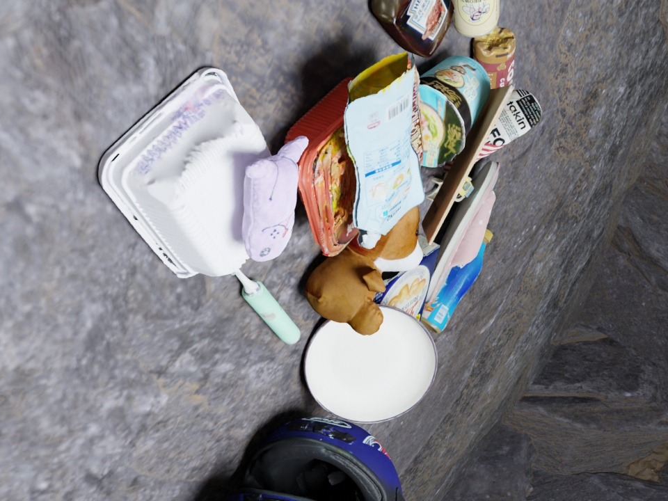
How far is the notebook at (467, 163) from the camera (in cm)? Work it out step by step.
Edge pixels: (508, 85), (427, 238)
True size ~ 22.3 cm
Size in pixels = sqrt((508 - 427)**2 + (238 - 85)**2) = 173 px
Focal length ~ 640 px
Distance from the camera = focal length * true size / size in pixels = 640 * 22.3 / 173 = 82.5 cm
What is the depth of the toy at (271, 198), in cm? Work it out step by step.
Edge pixels: (285, 144), (264, 261)
True size ~ 10.1 cm
Size in pixels = sqrt((285 - 264)**2 + (261 - 144)**2) = 119 px
Distance from the camera = focal length * true size / size in pixels = 640 * 10.1 / 119 = 54.3 cm
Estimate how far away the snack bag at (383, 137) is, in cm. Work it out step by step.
Edge pixels: (378, 61), (387, 234)
True size ~ 17.1 cm
Size in pixels = sqrt((387 - 378)**2 + (234 - 61)**2) = 173 px
Distance from the camera = focal length * true size / size in pixels = 640 * 17.1 / 173 = 63.3 cm
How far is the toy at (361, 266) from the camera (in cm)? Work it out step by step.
Edge pixels: (415, 206), (344, 323)
True size ~ 17.2 cm
Size in pixels = sqrt((415 - 344)**2 + (323 - 206)**2) = 137 px
Distance from the camera = focal length * true size / size in pixels = 640 * 17.2 / 137 = 80.4 cm
